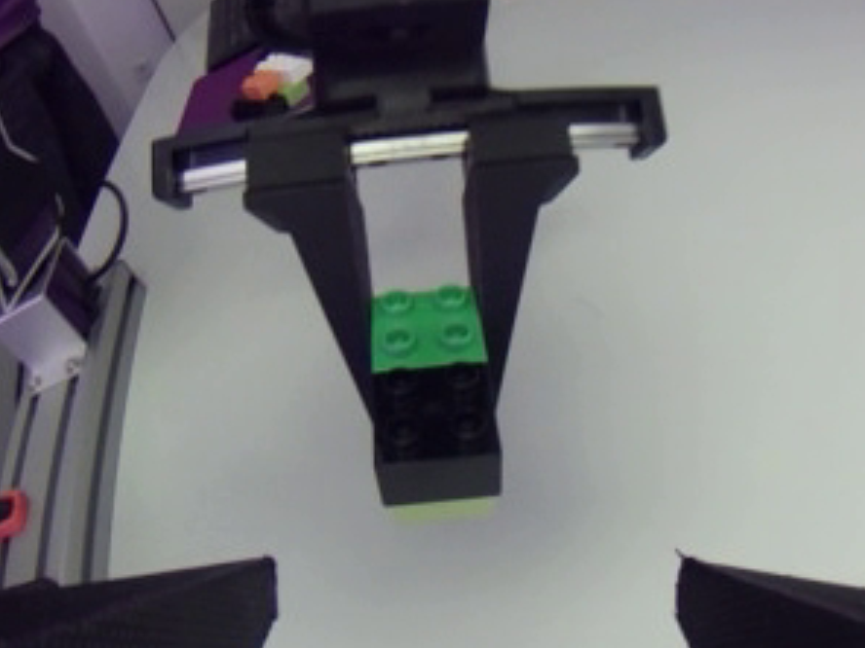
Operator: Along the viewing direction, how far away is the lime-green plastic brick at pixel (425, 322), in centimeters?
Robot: About 18.8 centimeters from the camera.
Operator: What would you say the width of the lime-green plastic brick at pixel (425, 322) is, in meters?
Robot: roughly 0.030 meters
